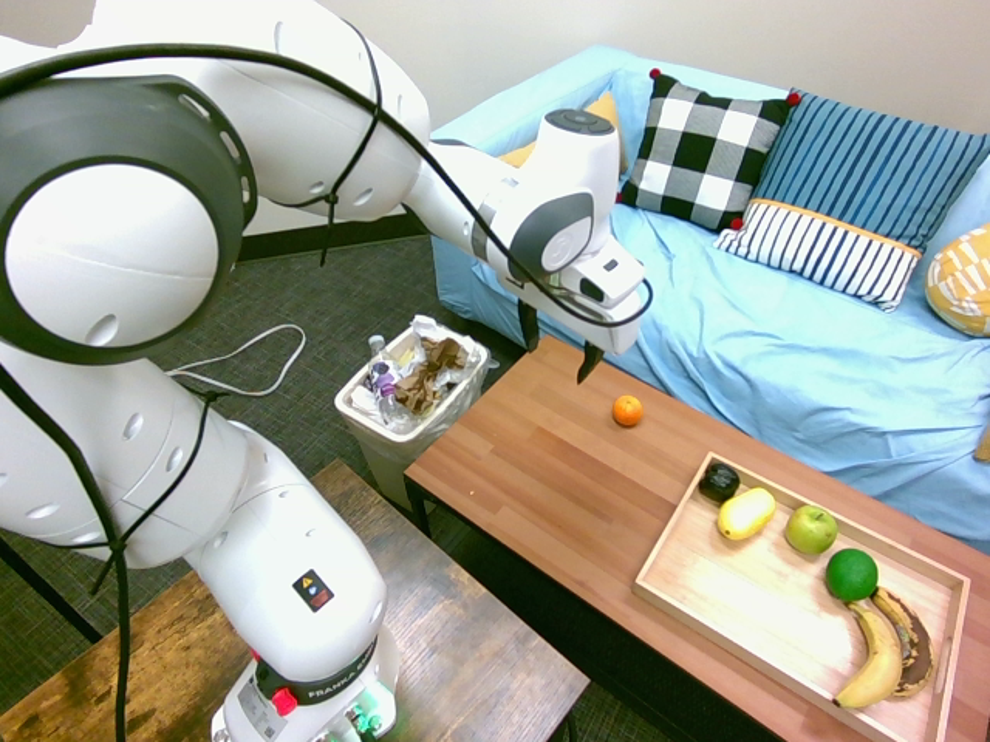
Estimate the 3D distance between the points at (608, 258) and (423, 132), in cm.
35.1
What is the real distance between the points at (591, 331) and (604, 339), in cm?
1.9
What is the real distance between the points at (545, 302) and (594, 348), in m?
0.085
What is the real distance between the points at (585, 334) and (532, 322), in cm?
9.1
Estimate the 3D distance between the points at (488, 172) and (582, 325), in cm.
23.5
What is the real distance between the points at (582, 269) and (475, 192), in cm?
15.4
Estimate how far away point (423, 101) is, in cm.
37.4
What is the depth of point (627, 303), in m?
0.691
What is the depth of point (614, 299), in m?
0.671
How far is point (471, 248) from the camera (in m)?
0.621
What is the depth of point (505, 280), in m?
0.808
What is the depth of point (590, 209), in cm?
59.0
